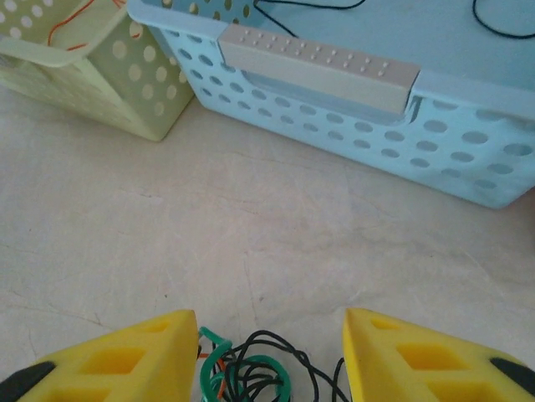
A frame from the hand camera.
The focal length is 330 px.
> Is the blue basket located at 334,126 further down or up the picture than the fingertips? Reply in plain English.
The blue basket located at 334,126 is further up in the picture.
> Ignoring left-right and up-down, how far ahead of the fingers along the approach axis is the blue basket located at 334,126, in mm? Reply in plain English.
It's 99 mm.
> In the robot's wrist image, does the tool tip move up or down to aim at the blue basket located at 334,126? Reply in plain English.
Go up.
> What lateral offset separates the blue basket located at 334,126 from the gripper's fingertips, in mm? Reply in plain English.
Approximately 34 mm right.
